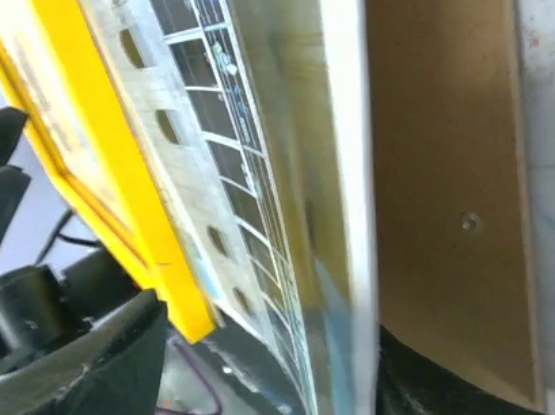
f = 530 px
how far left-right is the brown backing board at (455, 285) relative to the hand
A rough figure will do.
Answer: right 5 cm
